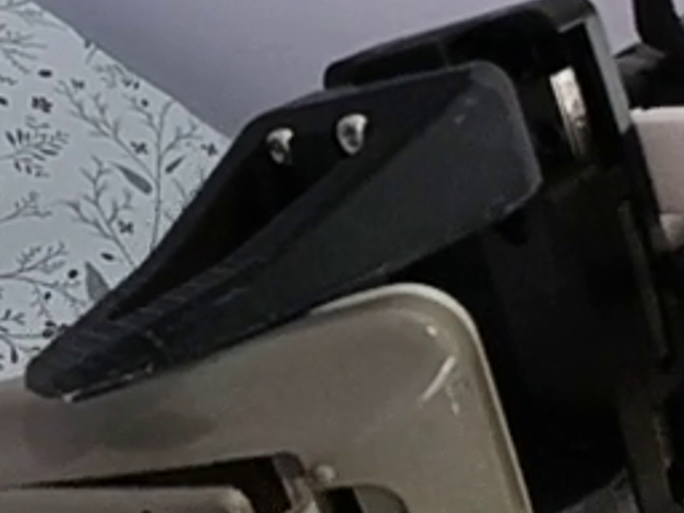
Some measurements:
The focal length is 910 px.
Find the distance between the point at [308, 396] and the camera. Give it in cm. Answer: Somewhere near 11.8cm.
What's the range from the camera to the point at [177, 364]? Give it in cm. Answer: Maybe 12.0cm.
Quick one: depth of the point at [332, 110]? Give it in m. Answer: Estimated at 0.149m.
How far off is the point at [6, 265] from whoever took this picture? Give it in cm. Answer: Close to 52.0cm.
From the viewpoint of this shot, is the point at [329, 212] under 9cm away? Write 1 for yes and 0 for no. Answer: 0
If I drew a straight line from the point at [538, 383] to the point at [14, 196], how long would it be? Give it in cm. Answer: About 48.4cm apart.
